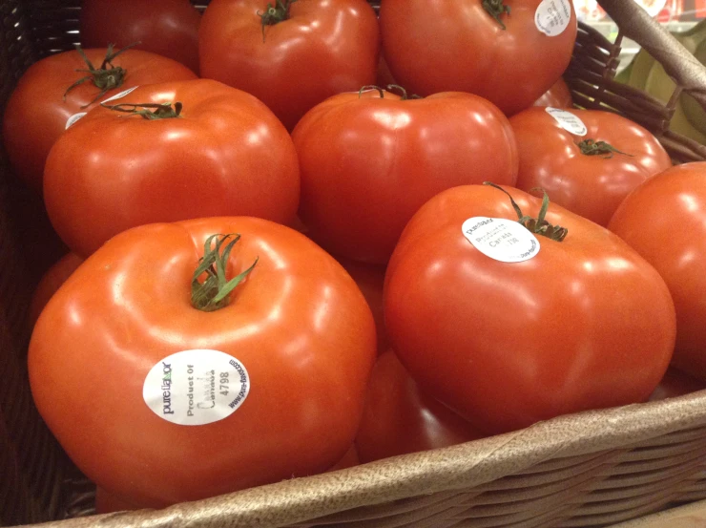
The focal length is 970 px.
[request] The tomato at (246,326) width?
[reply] About 84 mm across.
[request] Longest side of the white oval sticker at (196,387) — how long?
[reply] I make the white oval sticker at (196,387) about 25 mm.
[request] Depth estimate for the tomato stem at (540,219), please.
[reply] 276 mm.
